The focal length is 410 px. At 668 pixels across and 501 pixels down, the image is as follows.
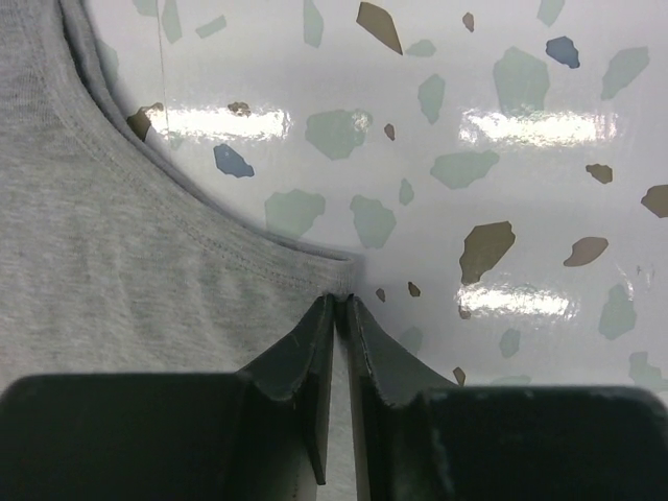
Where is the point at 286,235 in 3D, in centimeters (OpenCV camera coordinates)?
(-2.0, -0.8, 14.7)

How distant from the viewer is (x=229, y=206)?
0.15m

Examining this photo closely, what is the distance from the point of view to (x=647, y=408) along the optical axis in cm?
3.2

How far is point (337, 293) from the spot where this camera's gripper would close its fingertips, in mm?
5

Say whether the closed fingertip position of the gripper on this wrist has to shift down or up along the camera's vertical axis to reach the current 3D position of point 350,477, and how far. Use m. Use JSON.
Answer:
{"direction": "down", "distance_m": 0.075}

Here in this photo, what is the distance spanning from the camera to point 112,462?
0.03 metres

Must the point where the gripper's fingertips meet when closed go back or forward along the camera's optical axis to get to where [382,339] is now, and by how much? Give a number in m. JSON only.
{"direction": "back", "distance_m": 0.045}

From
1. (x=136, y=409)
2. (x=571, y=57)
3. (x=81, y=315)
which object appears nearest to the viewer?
(x=136, y=409)

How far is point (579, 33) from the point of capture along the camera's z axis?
0.382 feet

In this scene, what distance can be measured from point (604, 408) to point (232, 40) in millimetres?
139

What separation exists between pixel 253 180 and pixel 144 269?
57mm

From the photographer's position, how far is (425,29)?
0.12 metres

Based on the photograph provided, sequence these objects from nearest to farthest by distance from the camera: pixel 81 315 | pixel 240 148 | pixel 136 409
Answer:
1. pixel 136 409
2. pixel 240 148
3. pixel 81 315

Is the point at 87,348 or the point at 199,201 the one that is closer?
the point at 199,201

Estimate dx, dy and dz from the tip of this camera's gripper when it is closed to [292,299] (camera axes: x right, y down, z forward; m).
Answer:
(-0.017, -0.002, 0.002)

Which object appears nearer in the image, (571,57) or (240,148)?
(571,57)

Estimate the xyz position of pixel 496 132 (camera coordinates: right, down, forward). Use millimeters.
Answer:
(48, -39, 127)

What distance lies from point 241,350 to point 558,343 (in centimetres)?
11.7

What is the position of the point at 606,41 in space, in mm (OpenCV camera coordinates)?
(76, -62, 116)

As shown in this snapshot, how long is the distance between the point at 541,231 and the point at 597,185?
2.1 centimetres

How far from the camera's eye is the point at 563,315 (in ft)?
0.46

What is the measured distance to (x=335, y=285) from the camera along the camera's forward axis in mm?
147

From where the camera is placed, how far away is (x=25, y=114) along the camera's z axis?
0.471ft

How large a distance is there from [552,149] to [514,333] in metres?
0.06

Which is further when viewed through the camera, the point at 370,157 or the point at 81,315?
the point at 81,315

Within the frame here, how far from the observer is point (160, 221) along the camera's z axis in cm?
15.0

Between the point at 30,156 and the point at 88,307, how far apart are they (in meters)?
0.06
